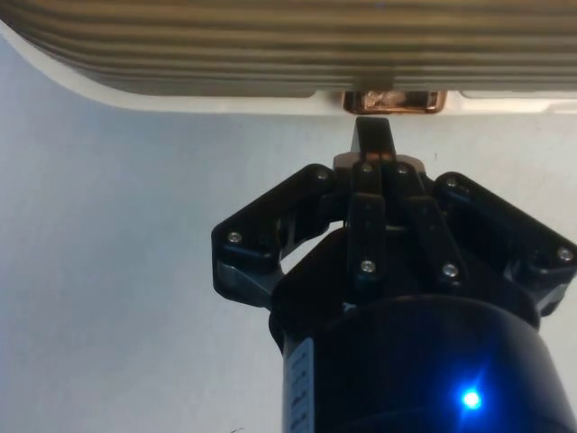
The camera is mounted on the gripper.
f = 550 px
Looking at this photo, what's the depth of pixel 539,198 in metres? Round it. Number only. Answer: 0.43
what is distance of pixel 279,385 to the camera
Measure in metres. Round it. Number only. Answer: 0.50
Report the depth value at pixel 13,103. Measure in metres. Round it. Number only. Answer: 0.39
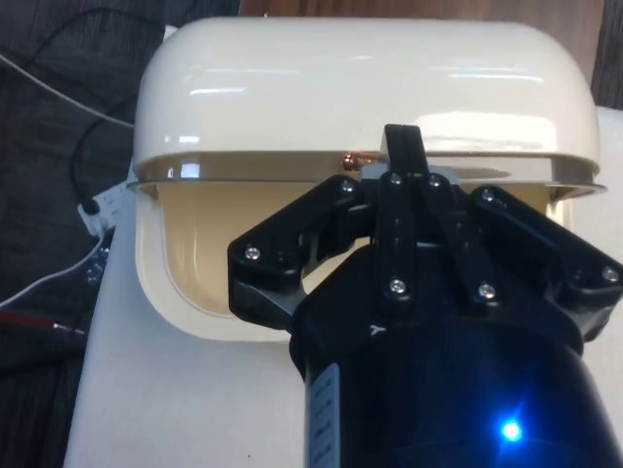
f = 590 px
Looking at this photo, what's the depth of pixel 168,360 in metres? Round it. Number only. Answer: 0.61
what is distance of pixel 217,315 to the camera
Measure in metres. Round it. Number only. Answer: 0.47
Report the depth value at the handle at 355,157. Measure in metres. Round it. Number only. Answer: 0.35
